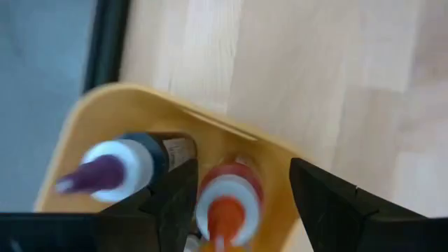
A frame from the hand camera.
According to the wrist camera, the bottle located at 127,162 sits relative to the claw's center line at 0.7 cm up.
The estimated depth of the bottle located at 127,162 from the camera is 9.9 cm.
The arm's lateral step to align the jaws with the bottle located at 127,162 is 5.4 cm left.
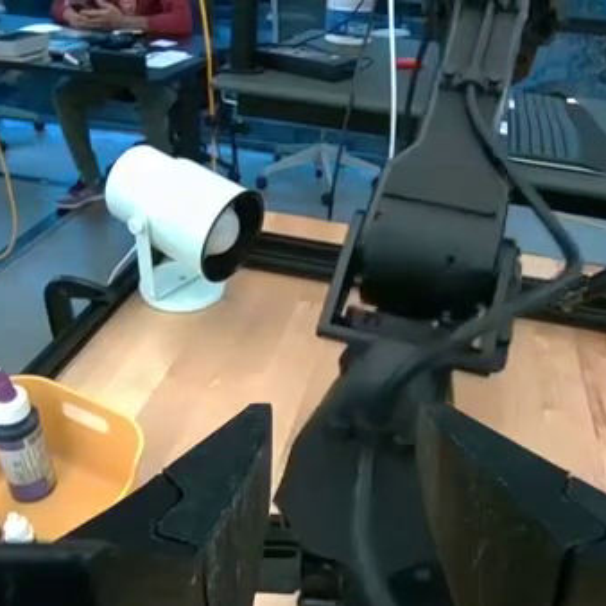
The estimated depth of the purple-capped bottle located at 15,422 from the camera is 41.0 cm.
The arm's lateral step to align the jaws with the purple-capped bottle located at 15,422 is 21.1 cm left.
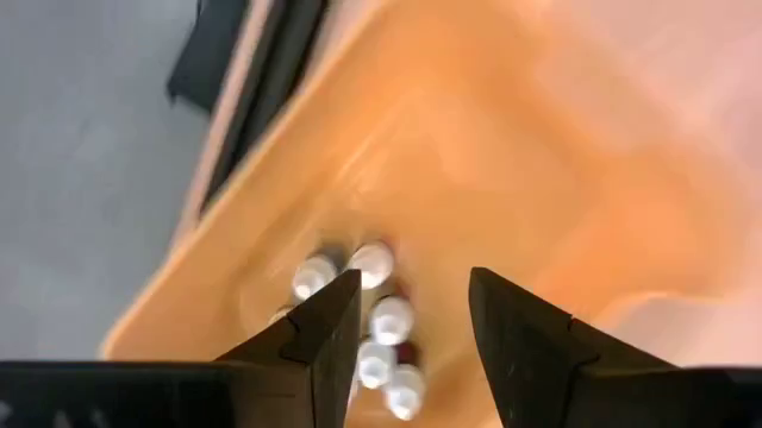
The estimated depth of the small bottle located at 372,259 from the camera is 18.1 cm.
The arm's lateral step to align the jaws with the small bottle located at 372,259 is 1.6 cm left.
